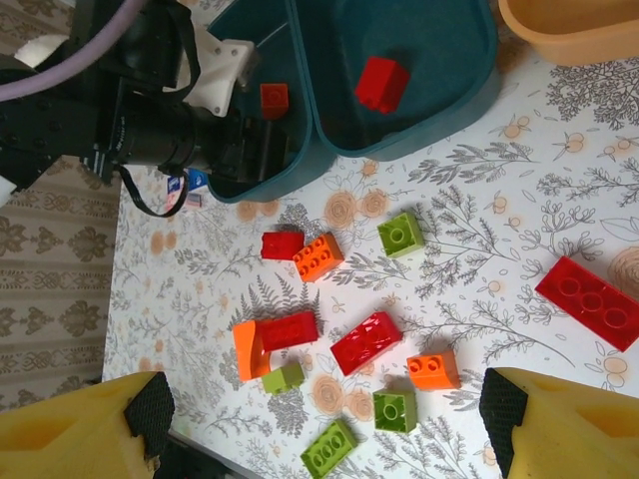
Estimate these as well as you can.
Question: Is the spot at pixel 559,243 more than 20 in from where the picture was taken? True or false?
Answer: false

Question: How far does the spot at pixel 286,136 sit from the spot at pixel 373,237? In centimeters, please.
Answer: 14 cm

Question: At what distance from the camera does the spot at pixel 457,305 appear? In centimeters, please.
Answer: 33 cm

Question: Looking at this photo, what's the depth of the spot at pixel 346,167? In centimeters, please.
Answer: 42 cm

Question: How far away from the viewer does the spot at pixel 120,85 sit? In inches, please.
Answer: 11 in

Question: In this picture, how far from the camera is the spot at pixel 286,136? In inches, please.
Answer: 16 in

